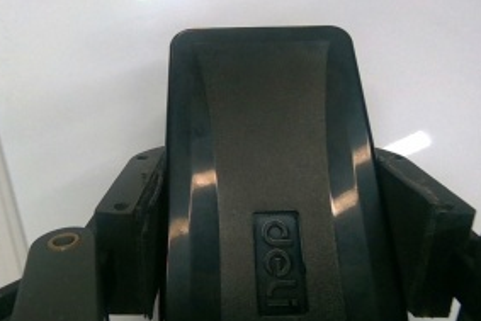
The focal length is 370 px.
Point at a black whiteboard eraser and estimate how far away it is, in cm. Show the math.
Location: (265, 213)
Edges: (169, 199), (378, 199)
Span in pixels = 378 - 169 = 209 px
Physical span ≈ 4.6 cm
Depth = focal length * physical span / span in pixels = 370 * 4.6 / 209 = 8.1 cm
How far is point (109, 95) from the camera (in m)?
0.131
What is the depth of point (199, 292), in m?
0.073
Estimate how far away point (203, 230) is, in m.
0.078
